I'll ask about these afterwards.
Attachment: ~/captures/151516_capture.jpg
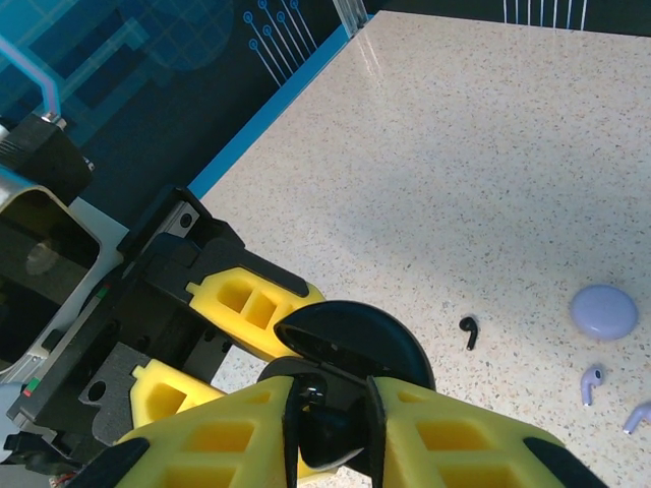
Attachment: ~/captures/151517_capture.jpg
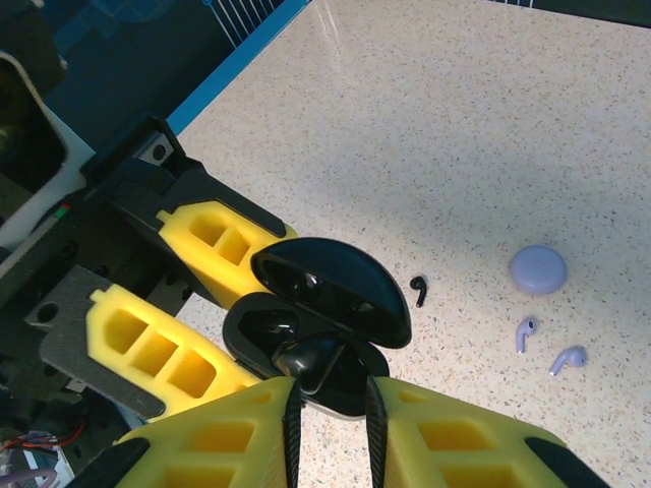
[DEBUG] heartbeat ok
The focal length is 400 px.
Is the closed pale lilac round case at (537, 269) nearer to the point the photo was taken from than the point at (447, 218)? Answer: yes
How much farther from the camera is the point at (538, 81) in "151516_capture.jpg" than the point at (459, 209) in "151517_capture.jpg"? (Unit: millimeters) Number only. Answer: 68
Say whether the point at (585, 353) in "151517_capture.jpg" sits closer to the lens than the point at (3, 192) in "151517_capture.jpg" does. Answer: no
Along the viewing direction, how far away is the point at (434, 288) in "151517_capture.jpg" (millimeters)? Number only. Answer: 416
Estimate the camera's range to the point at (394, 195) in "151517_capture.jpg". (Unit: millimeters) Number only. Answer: 483
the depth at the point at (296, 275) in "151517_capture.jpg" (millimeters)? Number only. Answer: 109
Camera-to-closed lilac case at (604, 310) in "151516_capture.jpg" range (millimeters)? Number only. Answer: 340
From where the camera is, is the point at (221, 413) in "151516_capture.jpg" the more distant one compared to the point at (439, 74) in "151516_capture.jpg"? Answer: no
